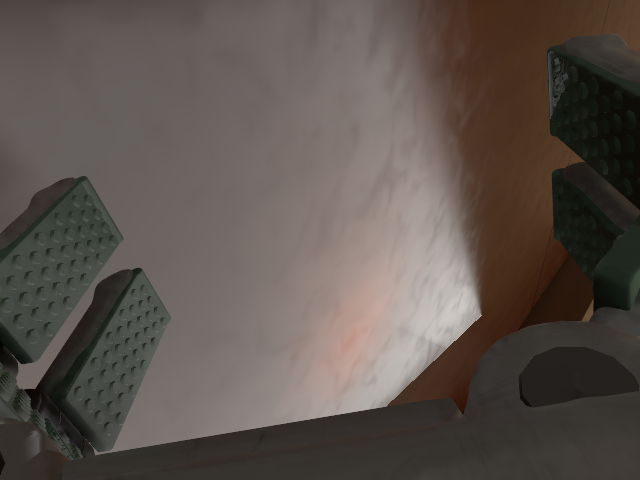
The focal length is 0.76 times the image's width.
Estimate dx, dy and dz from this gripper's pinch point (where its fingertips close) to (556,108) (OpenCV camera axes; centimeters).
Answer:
(5.0, -2.0, -2.1)

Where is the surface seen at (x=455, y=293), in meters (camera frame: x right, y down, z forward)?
(0.153, 0.060, 0.553)

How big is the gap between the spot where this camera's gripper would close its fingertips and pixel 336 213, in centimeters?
18.0

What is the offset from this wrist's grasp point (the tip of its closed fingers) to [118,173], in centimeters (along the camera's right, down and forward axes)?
(-7.7, -1.6, 5.4)

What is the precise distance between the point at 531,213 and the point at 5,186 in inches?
27.29

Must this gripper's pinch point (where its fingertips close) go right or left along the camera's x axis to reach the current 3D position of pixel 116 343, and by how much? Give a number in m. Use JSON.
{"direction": "left", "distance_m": 0.053}

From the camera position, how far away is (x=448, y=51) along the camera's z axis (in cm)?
35.5

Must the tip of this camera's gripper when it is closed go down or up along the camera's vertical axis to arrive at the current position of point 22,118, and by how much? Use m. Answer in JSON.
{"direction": "up", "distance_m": 0.029}

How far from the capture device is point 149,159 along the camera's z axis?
0.191 meters

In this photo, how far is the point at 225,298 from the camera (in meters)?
0.252

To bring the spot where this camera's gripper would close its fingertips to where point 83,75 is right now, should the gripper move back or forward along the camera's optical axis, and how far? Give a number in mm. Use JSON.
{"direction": "forward", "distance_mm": 33}

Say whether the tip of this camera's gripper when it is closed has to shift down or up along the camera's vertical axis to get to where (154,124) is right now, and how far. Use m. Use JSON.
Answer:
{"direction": "up", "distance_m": 0.035}

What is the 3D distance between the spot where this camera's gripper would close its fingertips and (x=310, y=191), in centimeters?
15.2

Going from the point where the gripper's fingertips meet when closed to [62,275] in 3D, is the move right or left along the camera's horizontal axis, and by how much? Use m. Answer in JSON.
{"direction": "left", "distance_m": 0.059}

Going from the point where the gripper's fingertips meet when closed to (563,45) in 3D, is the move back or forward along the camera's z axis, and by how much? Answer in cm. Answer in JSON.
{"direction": "back", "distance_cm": 2.7}

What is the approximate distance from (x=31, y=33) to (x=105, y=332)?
0.094 metres

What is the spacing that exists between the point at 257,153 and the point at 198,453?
0.658ft

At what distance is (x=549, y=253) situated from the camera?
3.060 ft

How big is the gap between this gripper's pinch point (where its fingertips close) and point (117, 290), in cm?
6.0

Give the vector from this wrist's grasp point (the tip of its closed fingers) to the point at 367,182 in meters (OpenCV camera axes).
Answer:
(0.030, -0.029, 0.197)
